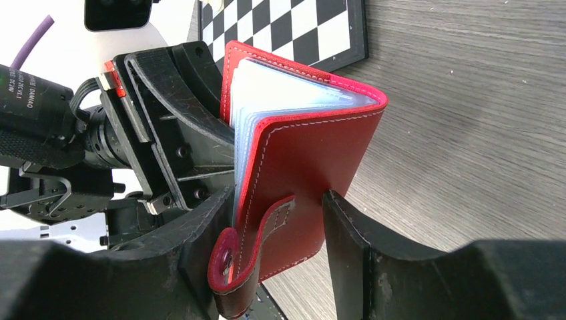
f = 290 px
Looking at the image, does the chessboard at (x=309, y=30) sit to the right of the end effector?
yes
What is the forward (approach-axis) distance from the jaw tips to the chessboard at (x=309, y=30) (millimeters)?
205
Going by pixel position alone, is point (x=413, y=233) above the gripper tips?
no
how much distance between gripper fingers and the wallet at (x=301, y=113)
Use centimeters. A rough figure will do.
6
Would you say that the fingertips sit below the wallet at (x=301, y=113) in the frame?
yes
